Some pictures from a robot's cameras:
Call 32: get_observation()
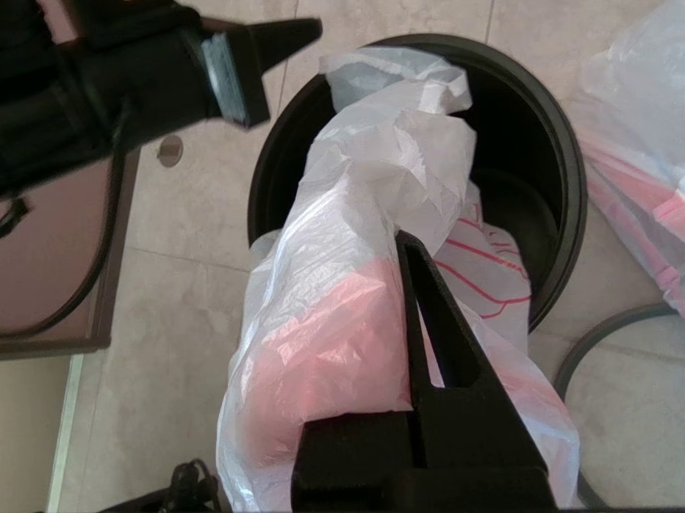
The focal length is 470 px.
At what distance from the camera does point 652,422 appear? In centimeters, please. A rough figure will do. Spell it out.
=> forty-seven centimetres
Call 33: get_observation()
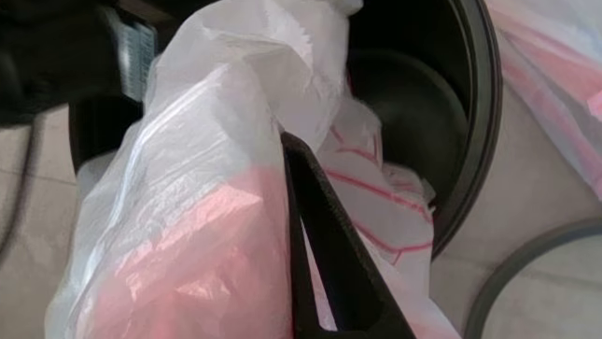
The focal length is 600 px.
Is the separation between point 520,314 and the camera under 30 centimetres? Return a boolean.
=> false
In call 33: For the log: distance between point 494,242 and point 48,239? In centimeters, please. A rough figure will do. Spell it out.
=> fifty centimetres
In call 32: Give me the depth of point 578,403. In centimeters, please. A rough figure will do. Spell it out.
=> fifty-one centimetres
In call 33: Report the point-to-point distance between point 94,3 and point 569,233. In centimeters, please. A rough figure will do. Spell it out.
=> forty-one centimetres
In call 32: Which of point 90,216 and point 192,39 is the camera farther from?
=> point 90,216
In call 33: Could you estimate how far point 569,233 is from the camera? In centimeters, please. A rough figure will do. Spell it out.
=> fifty-two centimetres
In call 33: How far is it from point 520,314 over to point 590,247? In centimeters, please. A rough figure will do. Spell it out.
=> eight centimetres
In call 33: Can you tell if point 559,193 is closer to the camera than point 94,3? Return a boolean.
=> false
